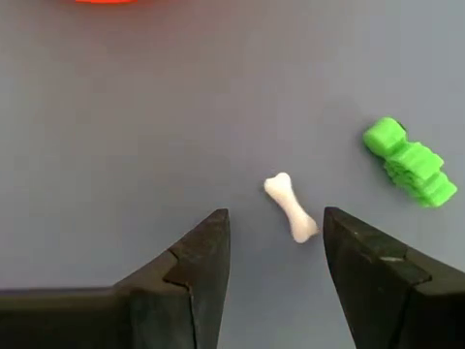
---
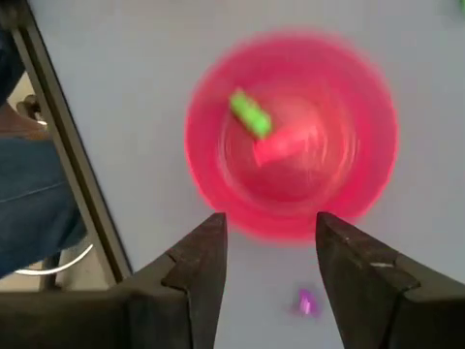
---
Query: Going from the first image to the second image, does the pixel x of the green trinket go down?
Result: yes
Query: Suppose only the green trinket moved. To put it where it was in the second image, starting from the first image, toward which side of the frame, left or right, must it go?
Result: left
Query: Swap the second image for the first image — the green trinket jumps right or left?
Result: right
